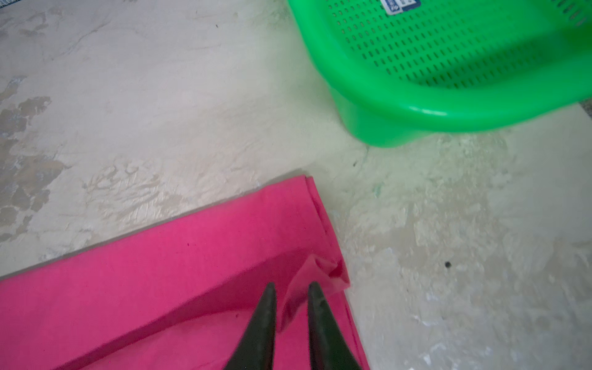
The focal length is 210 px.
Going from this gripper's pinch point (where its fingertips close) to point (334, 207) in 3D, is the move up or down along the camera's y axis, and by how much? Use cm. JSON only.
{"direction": "up", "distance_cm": 3.2}

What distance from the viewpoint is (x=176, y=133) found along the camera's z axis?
0.649 ft

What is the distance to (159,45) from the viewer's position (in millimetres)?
233

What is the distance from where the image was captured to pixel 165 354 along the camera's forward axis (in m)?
0.14

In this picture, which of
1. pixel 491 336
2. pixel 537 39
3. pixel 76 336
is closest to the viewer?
pixel 491 336

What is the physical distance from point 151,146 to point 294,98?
0.462 ft

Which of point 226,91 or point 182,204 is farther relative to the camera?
point 226,91

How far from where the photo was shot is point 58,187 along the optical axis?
193 millimetres

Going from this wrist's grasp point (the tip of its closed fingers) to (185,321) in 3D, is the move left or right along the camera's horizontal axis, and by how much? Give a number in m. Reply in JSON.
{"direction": "left", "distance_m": 0.077}

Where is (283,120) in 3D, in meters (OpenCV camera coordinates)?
(-0.008, -0.054, 0.191)

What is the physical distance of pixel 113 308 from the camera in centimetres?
15.8

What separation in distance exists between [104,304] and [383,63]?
0.30m

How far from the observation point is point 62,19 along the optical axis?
26.2 centimetres

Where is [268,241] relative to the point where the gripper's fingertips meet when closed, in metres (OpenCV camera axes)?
(-0.018, -0.008, 0.066)

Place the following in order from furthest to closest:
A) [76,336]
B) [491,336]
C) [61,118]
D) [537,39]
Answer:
[61,118] → [537,39] → [76,336] → [491,336]

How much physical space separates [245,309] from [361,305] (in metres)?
0.08

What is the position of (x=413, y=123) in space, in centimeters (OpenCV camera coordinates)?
(4.6, -2.1, 7.9)

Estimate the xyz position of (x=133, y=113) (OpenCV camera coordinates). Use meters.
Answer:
(-0.160, -0.066, 0.209)

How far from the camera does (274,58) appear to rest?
8.37 inches

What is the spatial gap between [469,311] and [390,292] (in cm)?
5.0

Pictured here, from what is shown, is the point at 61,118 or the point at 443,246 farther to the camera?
the point at 61,118

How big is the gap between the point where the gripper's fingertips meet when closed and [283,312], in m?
0.05

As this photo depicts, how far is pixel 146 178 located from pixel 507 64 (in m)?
0.33

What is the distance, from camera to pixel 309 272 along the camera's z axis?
140 millimetres

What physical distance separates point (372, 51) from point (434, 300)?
20.0 cm

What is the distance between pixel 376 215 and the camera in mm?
160

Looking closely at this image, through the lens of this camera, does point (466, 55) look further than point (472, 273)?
Yes
